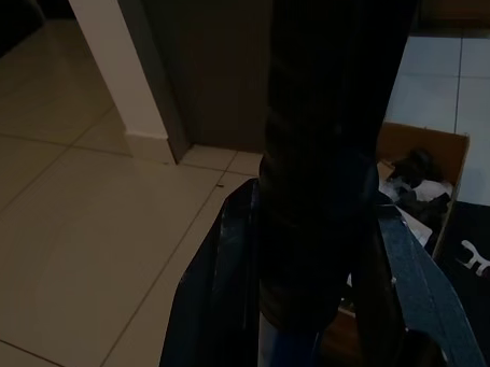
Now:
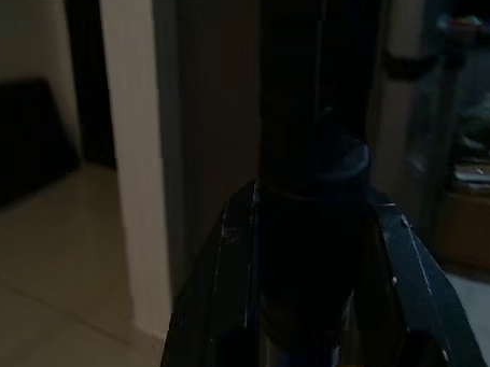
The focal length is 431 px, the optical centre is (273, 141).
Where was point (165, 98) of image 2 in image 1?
out of view
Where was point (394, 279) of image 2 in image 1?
on the gripper
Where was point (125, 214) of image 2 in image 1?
[75, 10]
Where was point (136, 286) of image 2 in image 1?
[114, 91]
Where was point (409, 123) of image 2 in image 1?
out of view
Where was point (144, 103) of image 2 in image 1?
out of view
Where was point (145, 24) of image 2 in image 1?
out of view
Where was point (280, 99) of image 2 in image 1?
moved
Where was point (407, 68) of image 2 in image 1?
out of view
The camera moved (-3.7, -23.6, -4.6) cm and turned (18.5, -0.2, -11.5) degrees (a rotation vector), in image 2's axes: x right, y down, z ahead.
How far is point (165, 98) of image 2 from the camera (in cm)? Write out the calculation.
Same point in image 1: out of view, so can't triangulate
Depth by eye ≈ 93.4 cm
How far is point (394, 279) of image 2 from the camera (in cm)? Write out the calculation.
Same point in image 1: it moves with the camera, so can't triangulate
Depth by eye ≈ 7.0 cm
